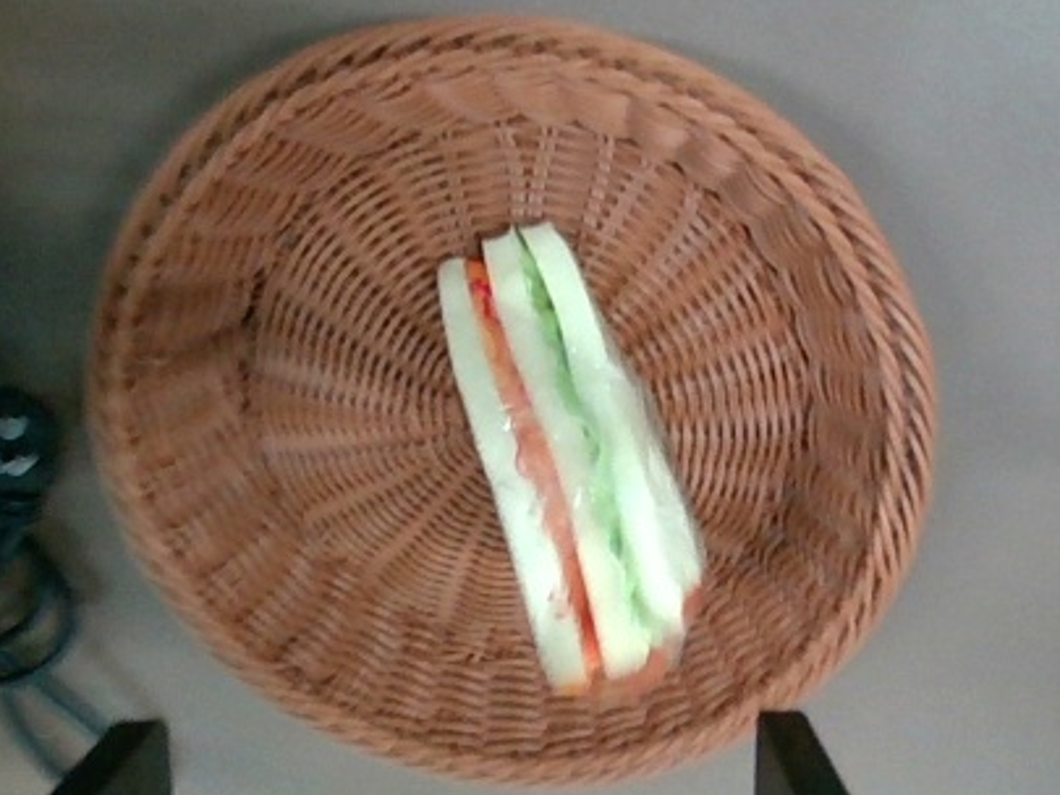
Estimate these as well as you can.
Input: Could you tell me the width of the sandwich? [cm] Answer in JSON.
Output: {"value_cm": 5.7}
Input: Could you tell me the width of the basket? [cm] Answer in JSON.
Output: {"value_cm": 29.1}
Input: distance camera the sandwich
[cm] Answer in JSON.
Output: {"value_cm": 32.0}
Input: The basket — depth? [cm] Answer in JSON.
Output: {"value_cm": 40.3}
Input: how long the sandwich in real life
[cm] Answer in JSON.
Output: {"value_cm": 15.8}
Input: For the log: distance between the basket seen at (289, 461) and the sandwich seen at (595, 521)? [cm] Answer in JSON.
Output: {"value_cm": 14.8}
